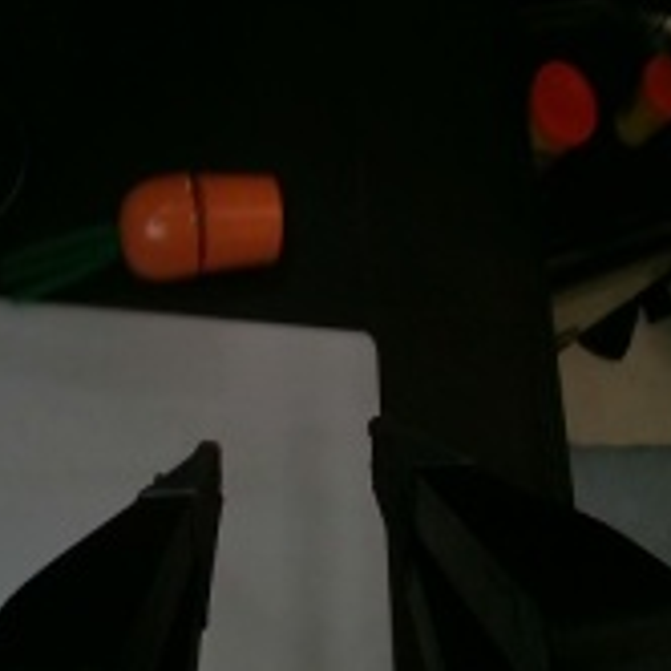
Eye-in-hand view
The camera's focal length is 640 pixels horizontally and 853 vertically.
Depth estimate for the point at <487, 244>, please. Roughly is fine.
It's roughly 39cm from the lens.
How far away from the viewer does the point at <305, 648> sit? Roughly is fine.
I'd estimate 30cm.
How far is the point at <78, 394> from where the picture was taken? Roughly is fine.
29cm or so.
